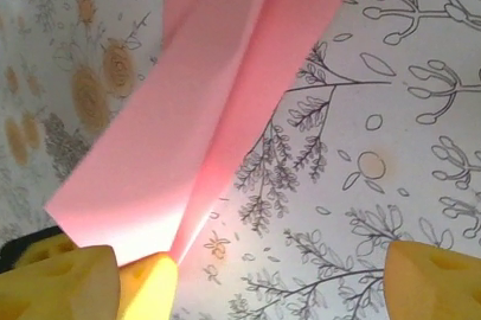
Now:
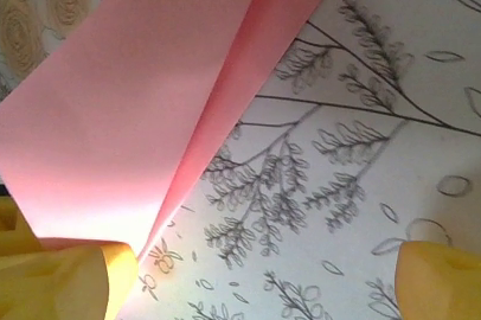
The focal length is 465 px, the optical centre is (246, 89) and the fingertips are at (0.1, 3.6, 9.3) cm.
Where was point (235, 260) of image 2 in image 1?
[262, 228]
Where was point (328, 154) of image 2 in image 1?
[298, 126]
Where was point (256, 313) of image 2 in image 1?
[286, 267]
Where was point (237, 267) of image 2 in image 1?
[265, 234]
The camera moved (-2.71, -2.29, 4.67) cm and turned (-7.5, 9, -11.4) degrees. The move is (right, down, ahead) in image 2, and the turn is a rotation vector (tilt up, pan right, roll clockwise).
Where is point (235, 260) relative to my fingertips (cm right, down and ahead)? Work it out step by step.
Same point in image 1: (262, 228)
Lens distortion: small
With the camera's turn undone = (262, 228) rotated by (7.5, -9, 11.4) degrees = (168, 158)
Shift in y = 158 - 260 = -102 px
Pixels from centre = 158 - 89 = 69 px
Depth = (focal length × move down - pixels from centre × move ahead) / shift = (465 × (-2.29) - 69 × 4.67) / (-102) = (-1064.85 - 322.23) / (-102) = -1387.08 / (-102) = 13.6 cm
Right of the camera = (x - centre x) × depth / focal length = (235 - 246) × 13.6 / 465 = -0.3 cm
Down from the camera = (y - centre y) × depth / focal length = (260 - 89) × 13.6 / 465 = 5.0 cm
Offset = (right, down, depth) - fingertips = (-0.3, 5.0, 13.6) - (0.1, 3.6, 9.3) = (-0.4, 1.4, 4.3) cm
If I closed now, would that point be between the fingertips? no
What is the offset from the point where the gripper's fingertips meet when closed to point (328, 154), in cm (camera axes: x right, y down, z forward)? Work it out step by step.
Same point in image 1: (298, 126)
Lens distortion: small
With the camera's turn undone = (298, 126) rotated by (7.5, -9, 11.4) degrees = (223, 68)
Shift in x = 223 - 328 = -105 px
Pixels from centre = 223 - 246 = -23 px
Depth = (focal length × move right - pixels from centre × move ahead) / shift = (465 × (-2.71) - (-23) × 4.67) / (-105) = (-1260.15 - (-107.41)) / (-105) = -1152.74 / (-105) = 11.0 cm
Right of the camera = (x - centre x) × depth / focal length = (328 - 246) × 11.0 / 465 = 1.9 cm
Down from the camera = (y - centre y) × depth / focal length = (154 - 89) × 11.0 / 465 = 1.5 cm
Offset = (right, down, depth) - fingertips = (1.9, 1.5, 11.0) - (0.1, 3.6, 9.3) = (1.8, -2.1, 1.7) cm
If I closed now, would that point be between the fingertips? no
